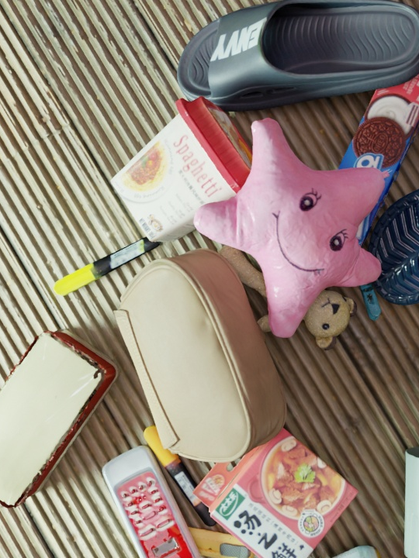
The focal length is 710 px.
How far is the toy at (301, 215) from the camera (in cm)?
65.9
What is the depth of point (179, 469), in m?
0.737
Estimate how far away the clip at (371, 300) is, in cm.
74.9
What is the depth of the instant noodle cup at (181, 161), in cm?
72.0
